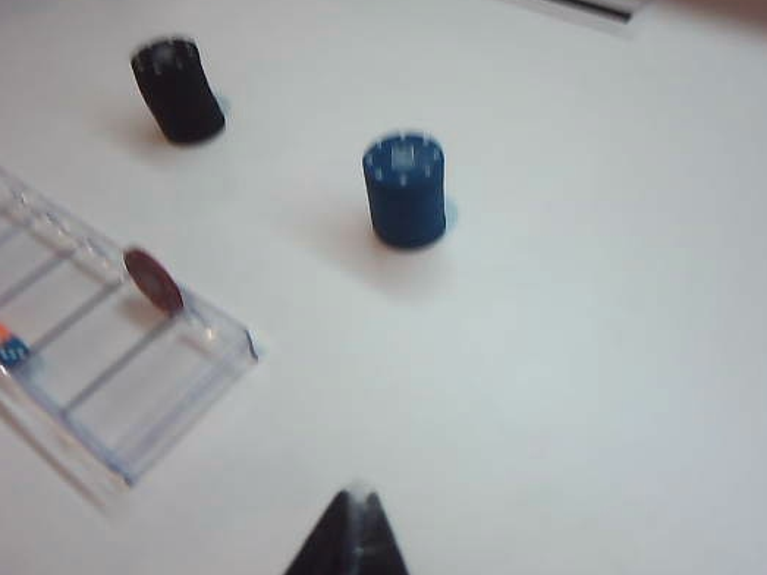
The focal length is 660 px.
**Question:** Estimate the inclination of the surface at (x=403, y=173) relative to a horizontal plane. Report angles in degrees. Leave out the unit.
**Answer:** 3

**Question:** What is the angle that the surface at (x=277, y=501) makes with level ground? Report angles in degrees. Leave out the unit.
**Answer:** 0

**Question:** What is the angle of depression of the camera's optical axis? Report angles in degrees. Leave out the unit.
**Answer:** 52

